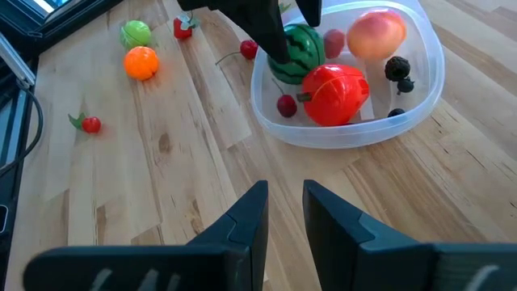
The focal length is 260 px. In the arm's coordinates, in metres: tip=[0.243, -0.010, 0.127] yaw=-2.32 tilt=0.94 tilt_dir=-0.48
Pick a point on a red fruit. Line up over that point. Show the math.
Red fruit: at (286, 103)
Going straight down, the gripper lands at: (332, 247)
Offset right in the image: about -0.028 m
Offset up in the image: about 0.149 m
Image right, in the arm's axes = (cos(yaw), sin(yaw)) = (cos(-2.32), sin(-2.32)) = (-0.681, -0.732)
Image up, in the arm's axes = (-sin(yaw), cos(yaw)) = (0.732, -0.681)
Move = offset right * image right + offset up * image up = -0.028 * (-0.681, -0.732) + 0.149 * (0.732, -0.681) = (0.128, -0.081) m
Target = tip + move = (0.243, -0.010) + (0.128, -0.081) = (0.371, -0.091) m
Distance to move = sqrt(0.128^2 + (-0.081)^2) = 0.151 m
Lined up to begin with (within 0.02 m)? 0.151 >= 0.02, so no
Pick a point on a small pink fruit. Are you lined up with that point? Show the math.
Small pink fruit: at (334, 35)
Going straight down, the gripper lands at: (332, 247)
Offset right in the image: about 0.036 m
Offset up in the image: about 0.222 m
Image right, in the arm's axes = (cos(yaw), sin(yaw)) = (cos(-2.32), sin(-2.32)) = (-0.681, -0.732)
Image up, in the arm's axes = (-sin(yaw), cos(yaw)) = (0.732, -0.681)
Move = offset right * image right + offset up * image up = 0.036 * (-0.681, -0.732) + 0.222 * (0.732, -0.681) = (0.138, -0.178) m
Target = tip + move = (0.243, -0.010) + (0.138, -0.178) = (0.381, -0.188) m
Distance to move = sqrt(0.138^2 + (-0.178)^2) = 0.225 m
Lined up (within 0.02 m)? 0.225 >= 0.02, so no
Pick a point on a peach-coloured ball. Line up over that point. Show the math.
Peach-coloured ball: at (376, 35)
Going straight down, the gripper lands at: (332, 247)
Offset right in the image: about 0.073 m
Offset up in the image: about 0.183 m
Image right, in the arm's axes = (cos(yaw), sin(yaw)) = (cos(-2.32), sin(-2.32)) = (-0.681, -0.732)
Image up, in the arm's axes = (-sin(yaw), cos(yaw)) = (0.732, -0.681)
Move = offset right * image right + offset up * image up = 0.073 * (-0.681, -0.732) + 0.183 * (0.732, -0.681) = (0.084, -0.178) m
Target = tip + move = (0.243, -0.010) + (0.084, -0.178) = (0.327, -0.188) m
Distance to move = sqrt(0.084^2 + (-0.178)^2) = 0.197 m
Lined up to begin with (within 0.02 m)? 0.197 >= 0.02, so no
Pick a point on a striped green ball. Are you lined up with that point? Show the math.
Striped green ball: at (305, 48)
Going straight down, the gripper lands at: (332, 247)
Offset right in the image: about 0.006 m, after correcting for the viewing angle (in raw pixels, the point is left of the landing spot)
Offset up in the image: about 0.180 m
Image right, in the arm's axes = (cos(yaw), sin(yaw)) = (cos(-2.32), sin(-2.32)) = (-0.681, -0.732)
Image up, in the arm's axes = (-sin(yaw), cos(yaw)) = (0.732, -0.681)
Move = offset right * image right + offset up * image up = 0.006 * (-0.681, -0.732) + 0.180 * (0.732, -0.681) = (0.128, -0.127) m
Target = tip + move = (0.243, -0.010) + (0.128, -0.127) = (0.371, -0.137) m
Distance to move = sqrt(0.128^2 + (-0.127)^2) = 0.180 m
Lined up (within 0.02 m)? 0.180 >= 0.02, so no
